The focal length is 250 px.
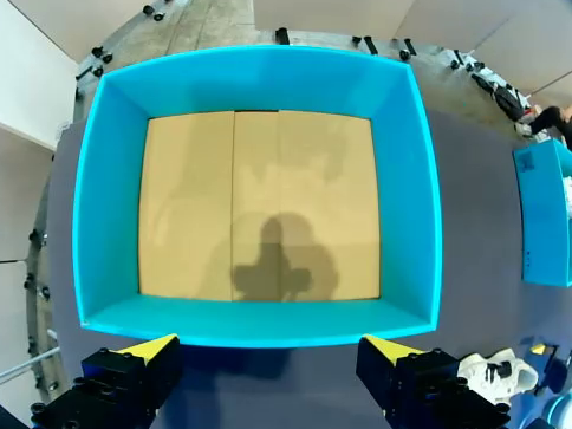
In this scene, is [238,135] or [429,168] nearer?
[429,168]

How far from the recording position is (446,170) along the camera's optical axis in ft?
1.235

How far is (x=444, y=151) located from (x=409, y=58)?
1.420 meters

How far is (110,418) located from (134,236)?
1.076 ft

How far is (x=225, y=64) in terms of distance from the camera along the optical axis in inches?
9.97

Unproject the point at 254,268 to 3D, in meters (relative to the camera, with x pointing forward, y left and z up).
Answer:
(0.329, 0.042, -0.073)

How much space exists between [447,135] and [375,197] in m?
0.220

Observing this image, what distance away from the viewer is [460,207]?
370 millimetres

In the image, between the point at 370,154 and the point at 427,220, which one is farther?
the point at 370,154

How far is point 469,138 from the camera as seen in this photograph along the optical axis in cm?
39.3

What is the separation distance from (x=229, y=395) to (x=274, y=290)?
0.190 meters

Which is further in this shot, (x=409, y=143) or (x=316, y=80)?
(x=316, y=80)

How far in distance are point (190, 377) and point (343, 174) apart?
387 millimetres

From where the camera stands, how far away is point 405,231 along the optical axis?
0.905ft

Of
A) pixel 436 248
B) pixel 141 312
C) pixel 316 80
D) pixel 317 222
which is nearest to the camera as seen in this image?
pixel 436 248

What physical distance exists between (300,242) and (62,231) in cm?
42.3

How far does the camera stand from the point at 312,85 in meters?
0.301

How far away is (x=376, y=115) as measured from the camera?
347mm

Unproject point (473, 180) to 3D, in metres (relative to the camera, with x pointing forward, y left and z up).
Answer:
(0.381, -0.360, 0.078)

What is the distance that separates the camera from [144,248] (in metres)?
0.321

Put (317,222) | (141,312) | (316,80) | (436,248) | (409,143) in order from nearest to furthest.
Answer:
1. (436,248)
2. (141,312)
3. (409,143)
4. (316,80)
5. (317,222)

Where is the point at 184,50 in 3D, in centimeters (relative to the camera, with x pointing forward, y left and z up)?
(124.9, 61.0, 107.1)

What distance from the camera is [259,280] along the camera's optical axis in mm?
327
